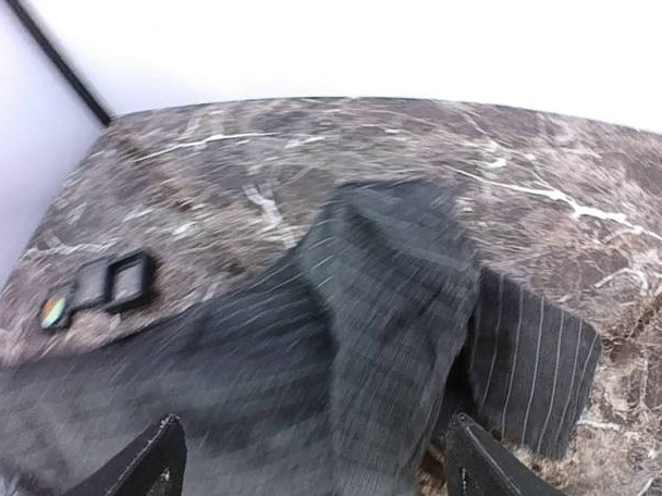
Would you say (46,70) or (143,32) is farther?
(46,70)

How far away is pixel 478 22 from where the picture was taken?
1.060 feet

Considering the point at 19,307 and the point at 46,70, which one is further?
the point at 46,70

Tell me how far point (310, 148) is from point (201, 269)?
0.190 m

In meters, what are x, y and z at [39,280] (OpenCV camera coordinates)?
(-0.466, 0.051, 0.470)

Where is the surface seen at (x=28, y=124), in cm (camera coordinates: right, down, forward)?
(-57.4, -23.9, 52.1)

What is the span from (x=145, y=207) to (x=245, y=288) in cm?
24.0

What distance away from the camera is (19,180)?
0.521 meters

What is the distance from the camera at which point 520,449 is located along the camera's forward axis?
0.716 ft

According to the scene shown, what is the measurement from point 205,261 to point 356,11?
1.080ft

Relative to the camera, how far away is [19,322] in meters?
0.436

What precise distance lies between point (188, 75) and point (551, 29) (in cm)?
52.1

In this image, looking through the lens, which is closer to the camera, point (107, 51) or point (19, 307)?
point (19, 307)

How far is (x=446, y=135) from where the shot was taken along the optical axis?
39.2cm

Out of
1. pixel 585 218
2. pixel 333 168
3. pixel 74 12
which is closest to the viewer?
pixel 585 218

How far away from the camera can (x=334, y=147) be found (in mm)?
428

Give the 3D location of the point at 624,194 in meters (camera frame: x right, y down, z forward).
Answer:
(0.298, -0.054, 0.295)

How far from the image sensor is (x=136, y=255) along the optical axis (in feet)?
1.316

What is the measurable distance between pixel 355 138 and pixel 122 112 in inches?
21.85

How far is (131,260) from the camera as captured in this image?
1.337 feet

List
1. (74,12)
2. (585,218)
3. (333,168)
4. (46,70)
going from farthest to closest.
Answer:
(46,70) > (74,12) > (333,168) > (585,218)

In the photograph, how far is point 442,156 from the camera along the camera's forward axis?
1.241 ft

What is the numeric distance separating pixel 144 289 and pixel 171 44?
1.249 feet
